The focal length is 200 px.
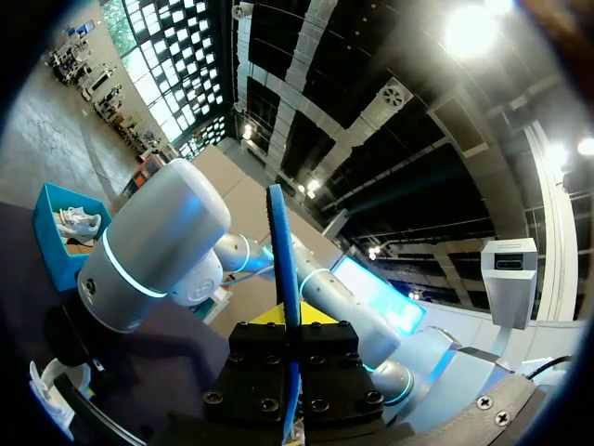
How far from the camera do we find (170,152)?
10.784ft

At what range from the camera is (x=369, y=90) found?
3.933 metres

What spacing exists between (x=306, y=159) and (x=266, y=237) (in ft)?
20.789

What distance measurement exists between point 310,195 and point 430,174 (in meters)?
5.646

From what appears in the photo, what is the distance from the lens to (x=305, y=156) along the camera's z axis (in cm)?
768.0

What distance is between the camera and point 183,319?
746 mm

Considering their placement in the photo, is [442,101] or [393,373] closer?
[393,373]

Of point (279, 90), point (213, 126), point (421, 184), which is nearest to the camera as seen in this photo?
point (421, 184)

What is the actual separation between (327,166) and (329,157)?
514 millimetres

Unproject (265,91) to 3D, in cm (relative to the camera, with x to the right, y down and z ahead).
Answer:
(-110.8, -512.1, 604.9)

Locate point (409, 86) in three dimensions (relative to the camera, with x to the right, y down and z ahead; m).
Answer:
(2.783, -3.424, 3.238)

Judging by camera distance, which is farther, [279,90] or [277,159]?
[277,159]

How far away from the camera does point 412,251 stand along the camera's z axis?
724.1cm

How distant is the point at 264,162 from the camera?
30.675 feet

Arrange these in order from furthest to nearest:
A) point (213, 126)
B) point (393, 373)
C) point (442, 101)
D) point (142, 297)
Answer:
1. point (213, 126)
2. point (442, 101)
3. point (393, 373)
4. point (142, 297)

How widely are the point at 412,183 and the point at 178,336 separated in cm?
633.3

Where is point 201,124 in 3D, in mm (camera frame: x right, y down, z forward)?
(-4297, -4720, 7400)

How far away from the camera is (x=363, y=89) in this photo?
402.5cm

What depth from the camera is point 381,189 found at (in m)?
6.341

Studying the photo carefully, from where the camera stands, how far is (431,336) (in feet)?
1.292

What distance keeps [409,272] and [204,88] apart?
41.065ft

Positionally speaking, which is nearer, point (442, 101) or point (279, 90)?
point (442, 101)

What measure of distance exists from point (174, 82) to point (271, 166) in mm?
6247
